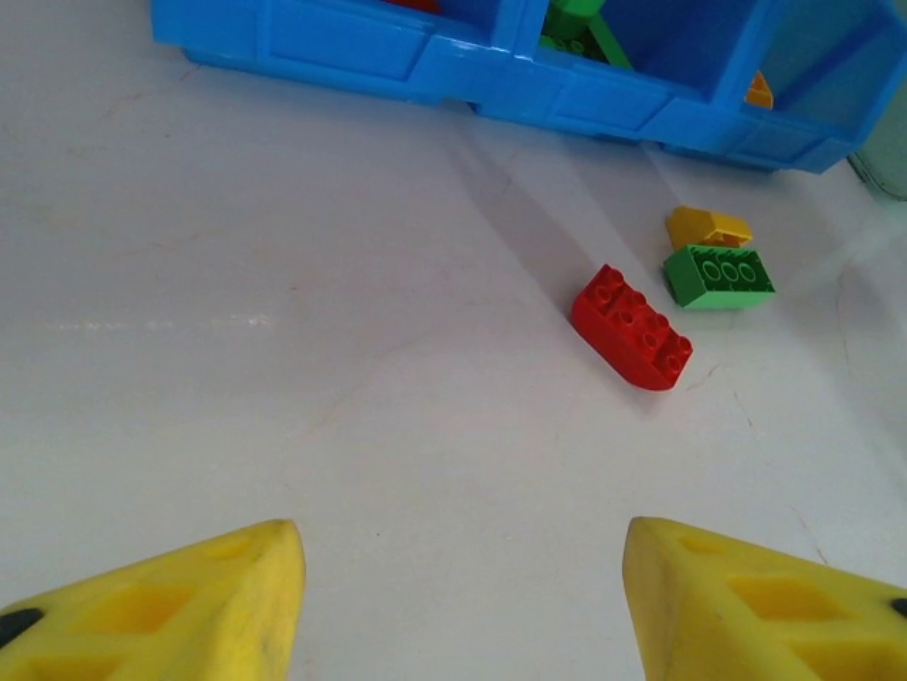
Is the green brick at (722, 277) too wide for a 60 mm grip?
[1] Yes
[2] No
[2]
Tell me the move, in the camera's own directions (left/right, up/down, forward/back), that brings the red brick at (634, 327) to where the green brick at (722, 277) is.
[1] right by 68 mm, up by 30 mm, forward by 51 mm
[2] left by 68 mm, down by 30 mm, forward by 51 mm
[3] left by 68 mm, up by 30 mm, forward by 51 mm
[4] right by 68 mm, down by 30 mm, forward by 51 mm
[1]
